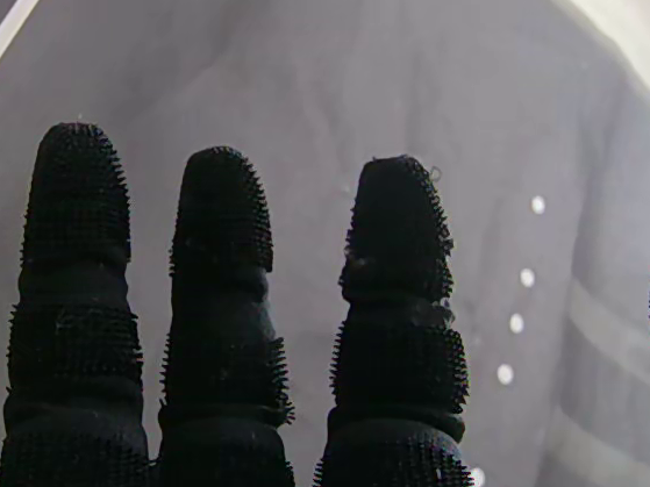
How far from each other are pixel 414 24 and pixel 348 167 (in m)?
0.183

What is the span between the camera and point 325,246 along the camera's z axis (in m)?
0.602

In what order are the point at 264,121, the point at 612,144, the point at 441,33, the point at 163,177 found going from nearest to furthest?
1. the point at 163,177
2. the point at 264,121
3. the point at 441,33
4. the point at 612,144

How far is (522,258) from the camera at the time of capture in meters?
0.769

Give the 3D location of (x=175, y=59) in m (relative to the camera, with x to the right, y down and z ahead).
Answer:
(-0.124, -0.153, 0.508)

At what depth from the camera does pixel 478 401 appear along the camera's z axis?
2.343 feet

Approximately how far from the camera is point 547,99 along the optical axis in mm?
813

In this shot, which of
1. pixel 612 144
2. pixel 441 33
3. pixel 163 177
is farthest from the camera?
pixel 612 144

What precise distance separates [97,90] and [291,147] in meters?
0.186

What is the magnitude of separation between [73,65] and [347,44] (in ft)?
0.909

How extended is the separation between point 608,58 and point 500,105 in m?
0.239

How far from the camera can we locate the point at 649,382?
0.912 metres

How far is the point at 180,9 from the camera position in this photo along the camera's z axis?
511 millimetres

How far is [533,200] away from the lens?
0.786 meters

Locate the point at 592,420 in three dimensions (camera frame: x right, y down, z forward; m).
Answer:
(0.305, 0.203, 0.831)

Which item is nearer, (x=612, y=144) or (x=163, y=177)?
(x=163, y=177)

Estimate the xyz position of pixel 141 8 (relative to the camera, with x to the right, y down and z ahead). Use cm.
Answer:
(-14.8, -19.1, 48.8)

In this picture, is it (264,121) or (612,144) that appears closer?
(264,121)

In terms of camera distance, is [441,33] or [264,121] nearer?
[264,121]

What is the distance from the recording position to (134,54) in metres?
0.485

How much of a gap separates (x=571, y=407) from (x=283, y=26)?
21.62 inches

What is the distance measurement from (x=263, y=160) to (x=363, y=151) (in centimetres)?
11.6

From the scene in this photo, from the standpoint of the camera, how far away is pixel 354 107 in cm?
62.6
